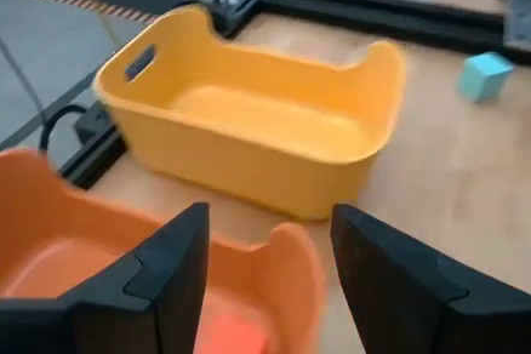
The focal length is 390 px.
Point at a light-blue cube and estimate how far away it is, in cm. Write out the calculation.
Location: (489, 68)
Opposite edges: (469, 99), (495, 53)
Span in pixels = √((495 − 469)² + (99 − 53)²) = 53 px
Real span ≈ 4.8 cm
Distance = focal length × real span / span in pixels = 390 × 4.8 / 53 = 35.3 cm
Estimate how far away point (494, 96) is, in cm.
37.1
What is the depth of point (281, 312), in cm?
21.9
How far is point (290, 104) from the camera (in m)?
0.364
